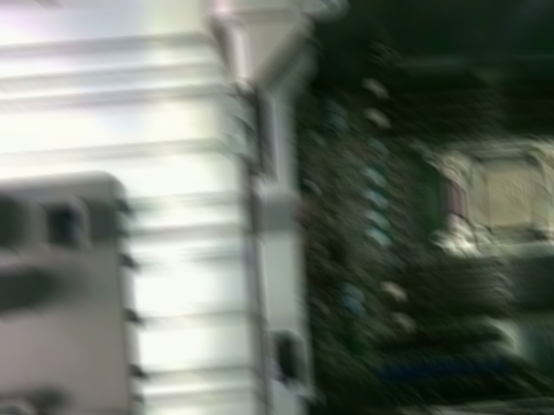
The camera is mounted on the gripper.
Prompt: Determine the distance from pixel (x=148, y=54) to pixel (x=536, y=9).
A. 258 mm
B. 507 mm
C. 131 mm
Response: A

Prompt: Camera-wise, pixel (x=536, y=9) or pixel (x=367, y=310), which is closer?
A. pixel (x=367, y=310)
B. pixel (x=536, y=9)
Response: B

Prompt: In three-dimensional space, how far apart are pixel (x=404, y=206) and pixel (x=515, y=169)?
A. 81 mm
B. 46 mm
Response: A

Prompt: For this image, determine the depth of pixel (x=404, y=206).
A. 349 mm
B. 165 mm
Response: A

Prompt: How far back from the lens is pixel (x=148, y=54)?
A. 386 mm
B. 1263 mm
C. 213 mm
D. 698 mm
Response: A

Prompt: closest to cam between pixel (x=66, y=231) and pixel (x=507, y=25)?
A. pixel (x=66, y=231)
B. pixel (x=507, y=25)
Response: B

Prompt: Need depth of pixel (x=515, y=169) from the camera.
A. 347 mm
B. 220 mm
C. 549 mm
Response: A

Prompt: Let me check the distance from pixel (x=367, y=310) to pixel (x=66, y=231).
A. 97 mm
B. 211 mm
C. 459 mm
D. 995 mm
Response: B

